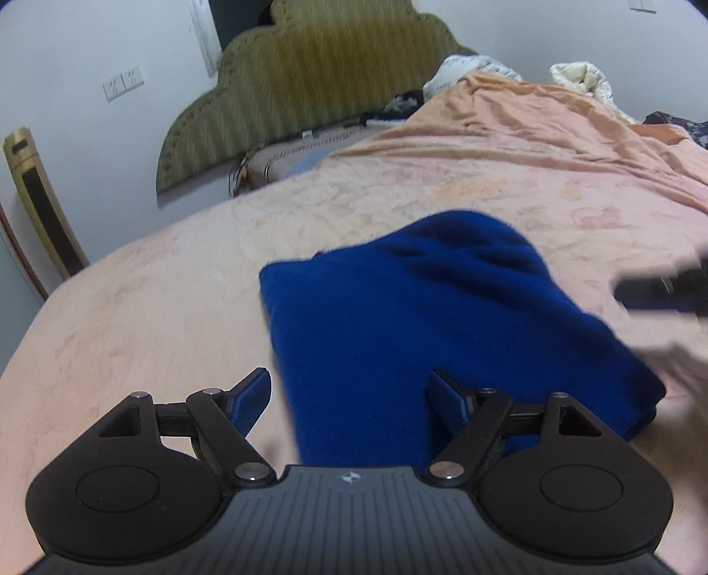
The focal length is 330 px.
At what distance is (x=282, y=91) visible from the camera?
4.074ft

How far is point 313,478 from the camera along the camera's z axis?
6.1 centimetres

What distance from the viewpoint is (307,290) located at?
0.261 meters

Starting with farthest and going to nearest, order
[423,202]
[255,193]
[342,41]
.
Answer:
1. [342,41]
2. [255,193]
3. [423,202]

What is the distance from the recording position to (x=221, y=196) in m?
1.349

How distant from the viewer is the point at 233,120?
1.199m

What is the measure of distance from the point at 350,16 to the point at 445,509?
181.6cm

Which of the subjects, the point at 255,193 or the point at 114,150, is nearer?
the point at 255,193

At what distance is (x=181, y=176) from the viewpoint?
46.91 inches

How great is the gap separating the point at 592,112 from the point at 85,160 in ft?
5.517

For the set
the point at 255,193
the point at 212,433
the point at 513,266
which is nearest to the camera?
the point at 212,433

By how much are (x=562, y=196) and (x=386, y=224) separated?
24.5 cm

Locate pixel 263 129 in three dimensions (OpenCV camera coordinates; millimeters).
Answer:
(-379, -732, 1285)

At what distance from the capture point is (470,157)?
515 millimetres

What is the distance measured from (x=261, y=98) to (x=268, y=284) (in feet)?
4.215

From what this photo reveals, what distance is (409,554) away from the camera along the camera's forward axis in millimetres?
41

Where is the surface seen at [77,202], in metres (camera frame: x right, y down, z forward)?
(-1.139, -0.397, 0.992)

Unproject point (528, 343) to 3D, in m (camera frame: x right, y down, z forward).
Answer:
(0.105, 0.027, 0.175)

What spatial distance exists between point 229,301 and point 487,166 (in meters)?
0.435

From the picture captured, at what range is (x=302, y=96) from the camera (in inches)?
50.99

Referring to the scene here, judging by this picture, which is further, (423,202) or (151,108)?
(151,108)

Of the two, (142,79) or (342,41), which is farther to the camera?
(342,41)

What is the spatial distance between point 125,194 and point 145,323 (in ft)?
3.718
